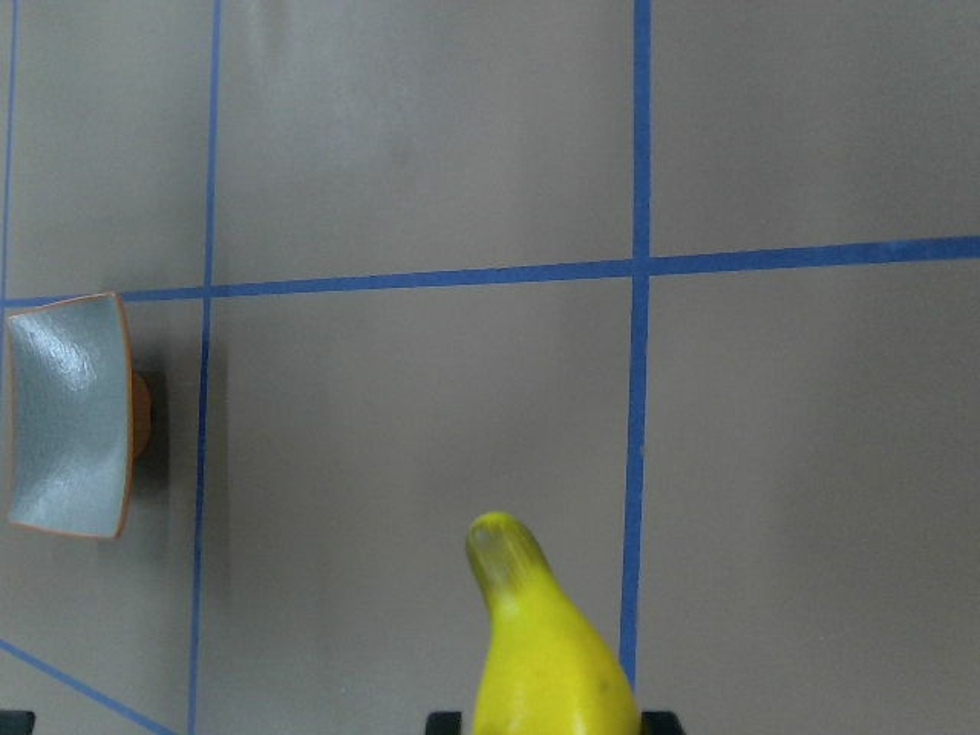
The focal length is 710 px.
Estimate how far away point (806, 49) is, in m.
0.353
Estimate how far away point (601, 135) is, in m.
0.415
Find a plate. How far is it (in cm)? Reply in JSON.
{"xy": [69, 414], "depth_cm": 63.5}
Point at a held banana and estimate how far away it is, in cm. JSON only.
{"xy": [548, 665], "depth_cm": 15.1}
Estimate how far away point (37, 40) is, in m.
0.811
